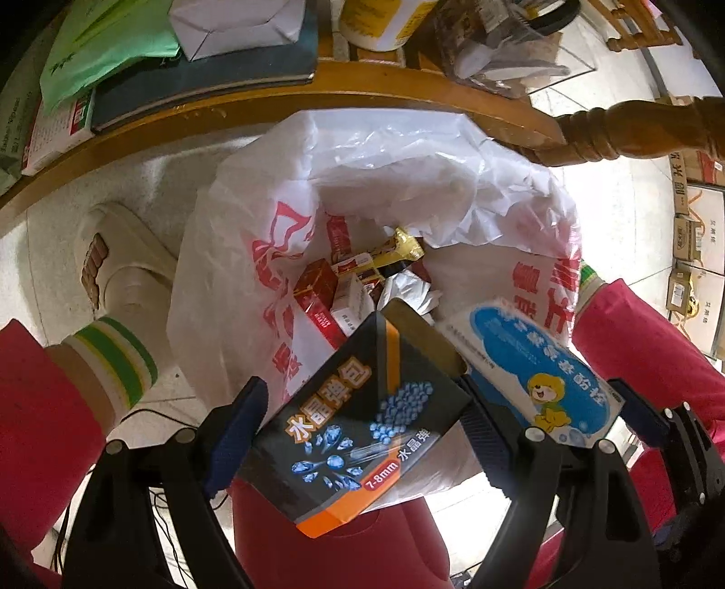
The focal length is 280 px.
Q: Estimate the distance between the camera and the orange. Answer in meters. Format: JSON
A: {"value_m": null}
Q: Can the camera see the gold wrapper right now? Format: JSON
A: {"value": true}
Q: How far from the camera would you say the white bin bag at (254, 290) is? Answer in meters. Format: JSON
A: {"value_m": 0.127}
